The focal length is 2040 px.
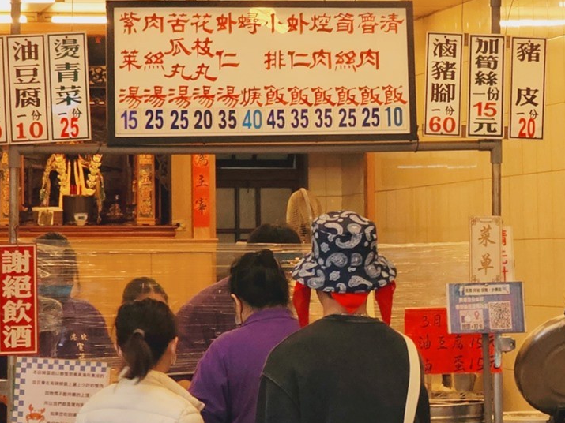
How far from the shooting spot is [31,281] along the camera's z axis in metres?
7.98

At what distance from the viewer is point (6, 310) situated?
7957 millimetres

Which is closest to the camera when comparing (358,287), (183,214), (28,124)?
(358,287)

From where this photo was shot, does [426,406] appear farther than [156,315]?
No

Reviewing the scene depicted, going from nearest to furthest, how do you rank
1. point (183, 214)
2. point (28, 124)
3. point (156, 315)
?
point (156, 315) → point (28, 124) → point (183, 214)

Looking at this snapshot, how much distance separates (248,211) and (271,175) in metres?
0.42

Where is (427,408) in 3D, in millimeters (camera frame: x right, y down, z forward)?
(372, 507, 5244)

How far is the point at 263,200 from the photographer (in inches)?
759

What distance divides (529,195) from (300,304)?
8257 millimetres

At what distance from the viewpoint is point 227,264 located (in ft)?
30.6

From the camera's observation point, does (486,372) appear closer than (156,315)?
No

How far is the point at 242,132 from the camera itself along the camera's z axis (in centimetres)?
798

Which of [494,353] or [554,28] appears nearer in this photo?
[494,353]

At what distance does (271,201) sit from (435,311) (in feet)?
33.5

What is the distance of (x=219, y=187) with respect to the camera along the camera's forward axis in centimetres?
1911

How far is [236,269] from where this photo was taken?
286 inches

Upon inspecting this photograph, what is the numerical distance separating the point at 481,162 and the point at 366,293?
998 cm

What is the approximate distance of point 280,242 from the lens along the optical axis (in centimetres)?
949

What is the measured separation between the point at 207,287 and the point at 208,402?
2.10m

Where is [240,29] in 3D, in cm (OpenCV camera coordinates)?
(-16, -71, 801)

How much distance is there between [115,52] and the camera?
7.91m

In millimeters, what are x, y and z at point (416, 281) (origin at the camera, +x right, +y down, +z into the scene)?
(603, 316, 9200)

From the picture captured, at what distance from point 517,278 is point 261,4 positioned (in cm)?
606
